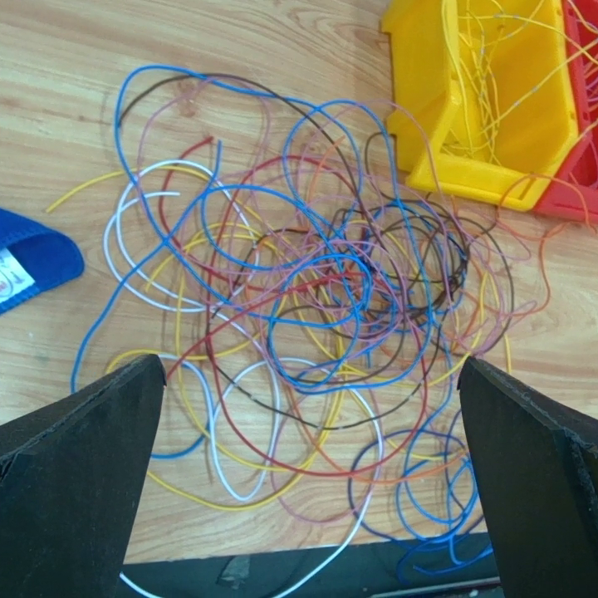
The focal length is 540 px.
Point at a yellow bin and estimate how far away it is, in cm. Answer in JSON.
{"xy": [503, 34], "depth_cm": 46.1}
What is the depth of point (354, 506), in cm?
35.4
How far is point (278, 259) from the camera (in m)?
0.359
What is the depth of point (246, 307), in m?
0.344
